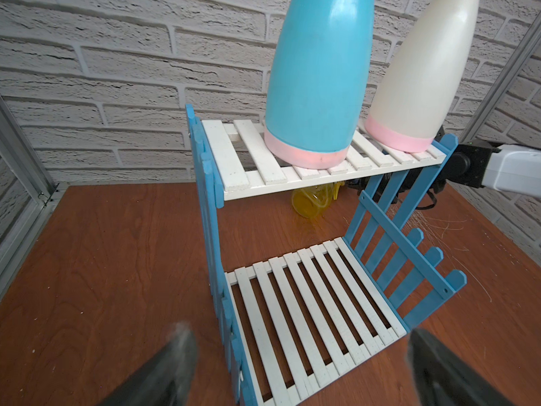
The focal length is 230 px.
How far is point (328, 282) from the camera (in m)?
0.444
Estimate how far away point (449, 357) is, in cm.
7.4
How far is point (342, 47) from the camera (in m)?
0.147
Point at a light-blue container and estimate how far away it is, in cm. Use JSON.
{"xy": [322, 60], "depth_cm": 15.0}
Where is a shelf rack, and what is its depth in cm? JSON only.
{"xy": [225, 182], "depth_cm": 16.6}
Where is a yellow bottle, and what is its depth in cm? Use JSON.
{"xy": [313, 199], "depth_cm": 53.0}
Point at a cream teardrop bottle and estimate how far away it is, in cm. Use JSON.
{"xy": [416, 89], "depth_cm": 22.9}
